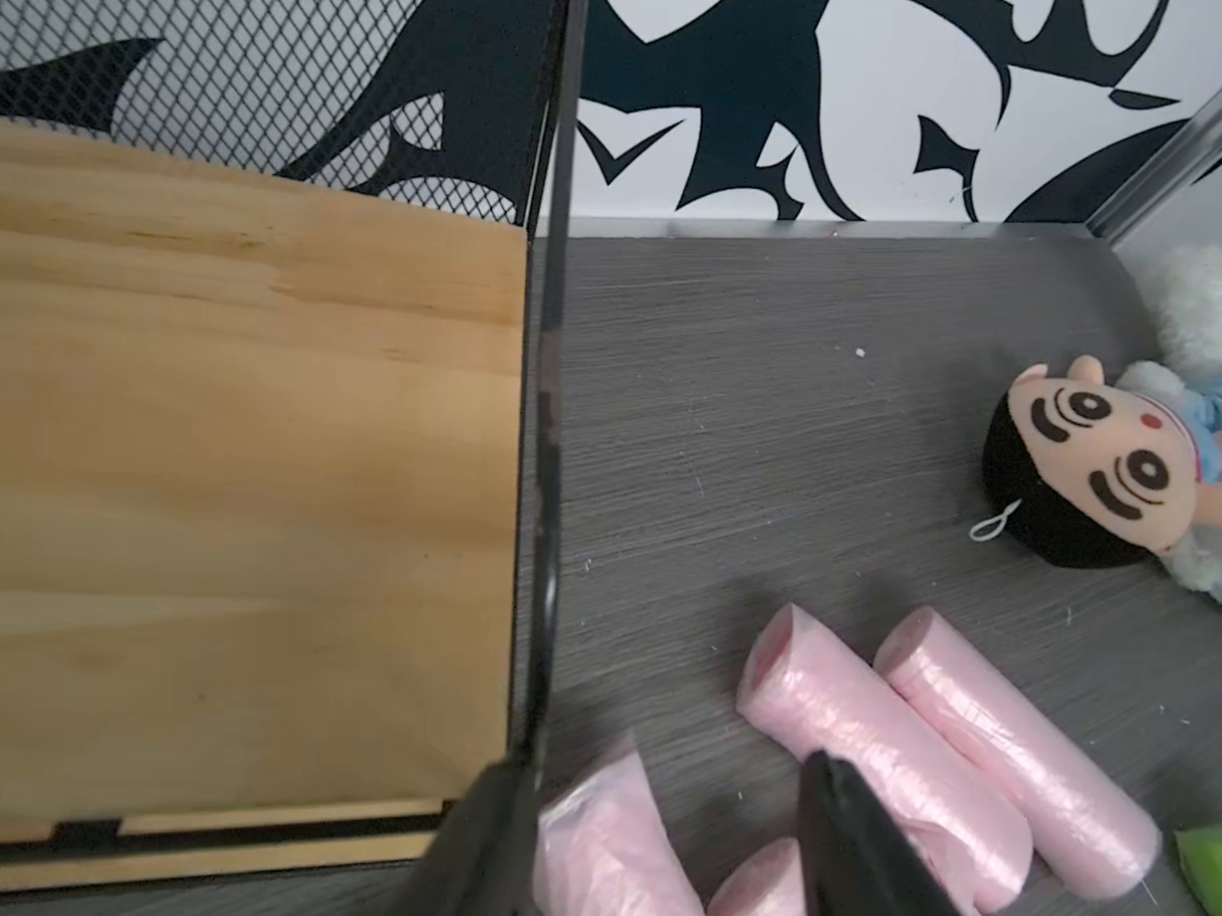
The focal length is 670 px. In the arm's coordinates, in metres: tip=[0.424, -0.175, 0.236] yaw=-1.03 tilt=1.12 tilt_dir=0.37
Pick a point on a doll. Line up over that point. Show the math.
Doll: at (1101, 460)
Where the gripper would land: (483, 888)
Offset right in the image ≈ 0.311 m
Offset up in the image ≈ 0.191 m
Image right, in the arm's axes = (cos(yaw), sin(yaw)) = (cos(-1.03), sin(-1.03)) = (0.515, -0.857)
Image up, in the arm's axes = (-sin(yaw), cos(yaw)) = (0.857, 0.515)
Move = offset right · image right + offset up · image up = 0.311 · (0.515, -0.857) + 0.191 · (0.857, 0.515) = (0.324, -0.168) m
Target = tip + move = (0.424, -0.175) + (0.324, -0.168) = (0.748, -0.343) m
Length of the move = √(0.324² + (-0.168)²) = 0.365 m
Lined up to begin with (within 0.02 m)? 0.365 ≥ 0.02, so no
